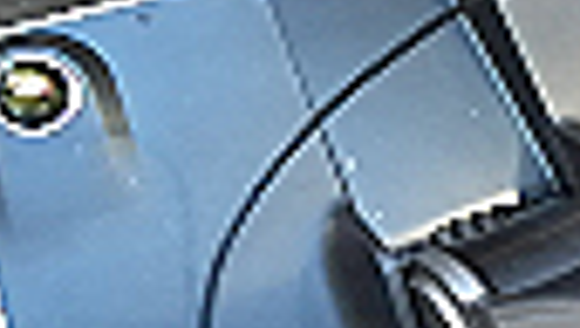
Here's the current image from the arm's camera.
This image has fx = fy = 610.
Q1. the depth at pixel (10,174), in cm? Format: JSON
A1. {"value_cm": 39}

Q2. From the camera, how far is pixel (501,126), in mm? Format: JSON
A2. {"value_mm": 493}

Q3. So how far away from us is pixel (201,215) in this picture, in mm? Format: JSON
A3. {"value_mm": 405}

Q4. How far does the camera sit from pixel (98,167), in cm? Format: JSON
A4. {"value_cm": 40}

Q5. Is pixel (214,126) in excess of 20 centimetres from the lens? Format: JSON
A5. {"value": true}

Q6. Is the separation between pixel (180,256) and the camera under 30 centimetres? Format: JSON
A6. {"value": false}

